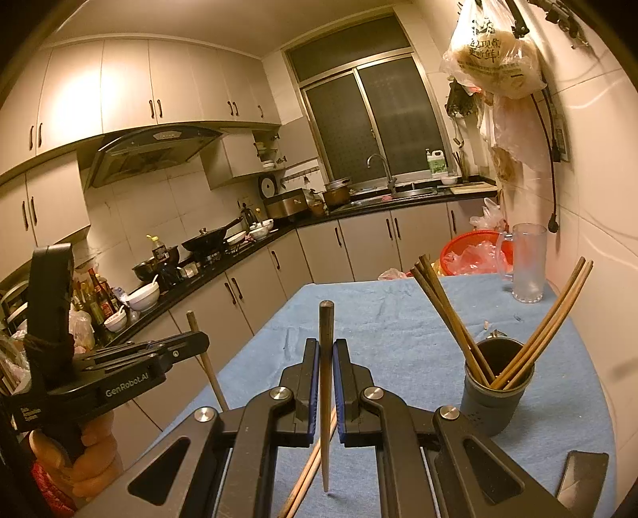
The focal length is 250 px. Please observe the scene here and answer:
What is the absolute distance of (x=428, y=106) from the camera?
4.920 ft

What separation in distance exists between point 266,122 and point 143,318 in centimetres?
182.9

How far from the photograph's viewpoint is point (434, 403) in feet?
0.92

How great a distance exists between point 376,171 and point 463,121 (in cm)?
89.8

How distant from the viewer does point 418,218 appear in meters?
1.40

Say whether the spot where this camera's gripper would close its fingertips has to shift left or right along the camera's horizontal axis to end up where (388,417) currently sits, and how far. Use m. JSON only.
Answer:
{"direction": "right", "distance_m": 0.020}

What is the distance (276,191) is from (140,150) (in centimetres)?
146.9

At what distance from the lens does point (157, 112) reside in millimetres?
902

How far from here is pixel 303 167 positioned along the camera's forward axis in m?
2.11

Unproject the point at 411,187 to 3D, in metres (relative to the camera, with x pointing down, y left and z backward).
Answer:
(-0.737, -0.695, -1.724)

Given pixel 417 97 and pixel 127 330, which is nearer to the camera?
pixel 127 330

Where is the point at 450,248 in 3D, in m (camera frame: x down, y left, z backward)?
(-0.129, -0.497, -0.856)

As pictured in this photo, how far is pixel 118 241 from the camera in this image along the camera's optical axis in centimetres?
108.3

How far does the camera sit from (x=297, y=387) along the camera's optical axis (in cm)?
8.4

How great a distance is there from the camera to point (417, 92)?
4.820 feet

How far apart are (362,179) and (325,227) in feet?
2.36

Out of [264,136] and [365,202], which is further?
[264,136]

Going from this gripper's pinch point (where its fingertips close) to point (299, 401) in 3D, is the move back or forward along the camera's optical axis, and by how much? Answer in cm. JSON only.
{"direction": "back", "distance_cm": 5.3}

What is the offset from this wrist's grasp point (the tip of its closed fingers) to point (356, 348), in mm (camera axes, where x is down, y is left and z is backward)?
(88, -62, -312)

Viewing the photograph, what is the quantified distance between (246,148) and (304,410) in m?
2.05

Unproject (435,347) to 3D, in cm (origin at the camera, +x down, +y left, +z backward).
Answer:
(11.3, -19.3, -37.8)

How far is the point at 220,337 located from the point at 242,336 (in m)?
0.16

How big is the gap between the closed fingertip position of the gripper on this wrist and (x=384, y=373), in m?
0.28

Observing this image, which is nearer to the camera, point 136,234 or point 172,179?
point 136,234

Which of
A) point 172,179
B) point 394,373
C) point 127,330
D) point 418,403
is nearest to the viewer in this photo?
point 418,403

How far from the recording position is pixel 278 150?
2.10m

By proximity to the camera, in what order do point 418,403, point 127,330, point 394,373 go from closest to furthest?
point 418,403 < point 394,373 < point 127,330
